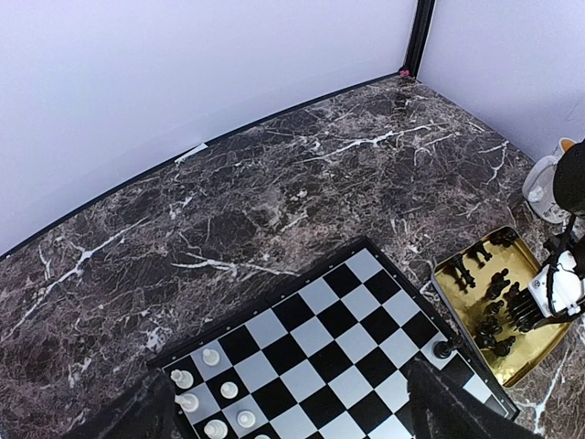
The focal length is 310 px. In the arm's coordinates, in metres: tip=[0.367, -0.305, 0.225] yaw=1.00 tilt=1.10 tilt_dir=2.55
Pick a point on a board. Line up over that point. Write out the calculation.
Board: at (317, 356)
Where the gripper would land: (285, 417)
Error right in the picture ≈ 0.031 m
Error up in the picture ≈ 0.059 m
Picture right, in the arm's axes = (cos(yaw), sin(yaw)) = (cos(1.00), sin(1.00)) = (0.540, 0.841)
Picture up, in the arm's axes = (-sin(yaw), cos(yaw)) = (-0.841, 0.540)
Move = error right × picture right + error up × picture up = 0.031 × (0.540, 0.841) + 0.059 × (-0.841, 0.540) = (-0.033, 0.058) m
New position = tip + move = (0.367, -0.305) + (-0.033, 0.058) = (0.334, -0.247) m
Length of the move = √((-0.033)² + 0.058²) = 0.067 m
Lined up before the move (within 0.02 m)? 0.067 ≥ 0.02, so no
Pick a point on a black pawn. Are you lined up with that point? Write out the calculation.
Black pawn: at (443, 347)
Where the gripper would land: (285, 417)
Error right in the picture ≈ 0.159 m
Error up in the picture ≈ 0.054 m
Picture right, in the arm's axes = (cos(yaw), sin(yaw)) = (cos(1.00), sin(1.00)) = (0.540, 0.841)
Picture up, in the arm's axes = (-sin(yaw), cos(yaw)) = (-0.841, 0.540)
Move = error right × picture right + error up × picture up = 0.159 × (0.540, 0.841) + 0.054 × (-0.841, 0.540) = (0.040, 0.163) m
New position = tip + move = (0.367, -0.305) + (0.040, 0.163) = (0.407, -0.142) m
Length of the move = √(0.040² + 0.163²) = 0.168 m
Lined up (within 0.02 m)? 0.168 ≥ 0.02, so no
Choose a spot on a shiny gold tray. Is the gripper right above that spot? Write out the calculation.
Shiny gold tray: at (466, 302)
Where the gripper would land: (285, 417)
Error right in the picture ≈ 0.217 m
Error up in the picture ≈ 0.110 m
Picture right, in the arm's axes = (cos(yaw), sin(yaw)) = (cos(1.00), sin(1.00)) = (0.540, 0.841)
Picture up, in the arm's axes = (-sin(yaw), cos(yaw)) = (-0.841, 0.540)
Move = error right × picture right + error up × picture up = 0.217 × (0.540, 0.841) + 0.110 × (-0.841, 0.540) = (0.025, 0.242) m
New position = tip + move = (0.367, -0.305) + (0.025, 0.242) = (0.392, -0.063) m
Length of the move = √(0.025² + 0.242²) = 0.243 m
Lined up (within 0.02 m)? 0.243 ≥ 0.02, so no
